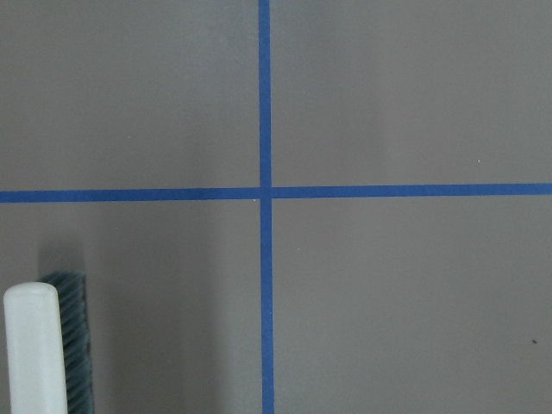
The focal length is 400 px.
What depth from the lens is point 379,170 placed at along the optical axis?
341 millimetres

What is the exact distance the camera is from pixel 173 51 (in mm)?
338

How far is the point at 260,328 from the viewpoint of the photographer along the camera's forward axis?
1.108ft

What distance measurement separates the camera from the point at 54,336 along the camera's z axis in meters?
0.283

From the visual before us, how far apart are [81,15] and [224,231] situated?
0.720ft

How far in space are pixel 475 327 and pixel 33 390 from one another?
0.349 meters

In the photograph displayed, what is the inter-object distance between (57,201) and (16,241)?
0.158 ft

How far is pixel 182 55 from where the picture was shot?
1.109 feet

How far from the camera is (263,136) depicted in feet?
1.112

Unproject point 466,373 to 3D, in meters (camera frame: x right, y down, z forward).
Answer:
(0.162, 0.144, 0.341)

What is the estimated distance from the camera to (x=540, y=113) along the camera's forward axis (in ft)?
1.128

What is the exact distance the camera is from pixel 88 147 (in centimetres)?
33.6

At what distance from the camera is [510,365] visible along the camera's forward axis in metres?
0.342

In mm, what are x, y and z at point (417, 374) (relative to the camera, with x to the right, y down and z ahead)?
(120, 144, 340)

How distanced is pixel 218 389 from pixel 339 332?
4.44 inches

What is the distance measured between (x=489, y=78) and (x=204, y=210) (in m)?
0.270

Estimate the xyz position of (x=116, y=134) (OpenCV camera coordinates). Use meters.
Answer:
(-0.136, -0.060, 0.336)

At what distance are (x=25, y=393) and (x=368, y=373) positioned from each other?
26.2 centimetres
